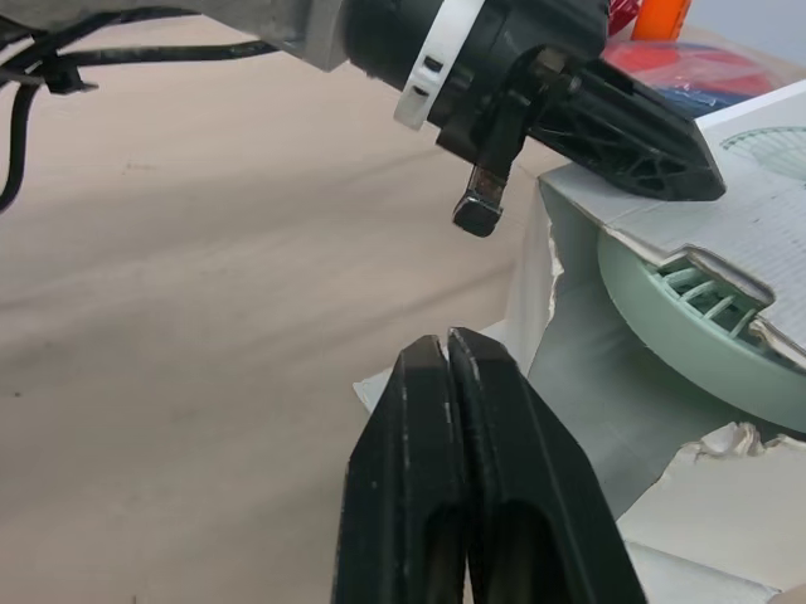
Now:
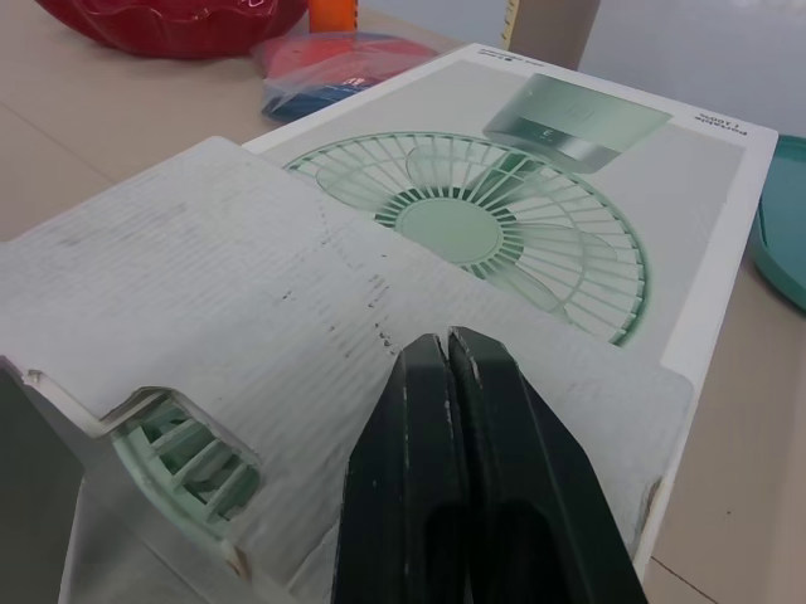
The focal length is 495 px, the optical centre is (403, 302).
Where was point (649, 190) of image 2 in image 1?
out of view
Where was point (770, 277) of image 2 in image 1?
out of view
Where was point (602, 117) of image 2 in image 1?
out of view
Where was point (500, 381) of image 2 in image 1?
on the gripper
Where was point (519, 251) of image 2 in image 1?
out of view
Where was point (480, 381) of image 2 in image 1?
on the gripper
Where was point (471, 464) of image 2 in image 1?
on the gripper
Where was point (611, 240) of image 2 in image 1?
out of view
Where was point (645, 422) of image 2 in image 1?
out of view
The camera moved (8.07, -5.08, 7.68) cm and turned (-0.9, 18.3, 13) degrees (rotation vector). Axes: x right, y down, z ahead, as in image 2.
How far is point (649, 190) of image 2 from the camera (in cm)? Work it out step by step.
Match in image 1: out of view, so can't triangulate
Depth by eye ≈ 15.7 cm
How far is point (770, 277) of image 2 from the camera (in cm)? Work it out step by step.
Match in image 1: out of view, so can't triangulate
Depth by eye ≈ 27.0 cm
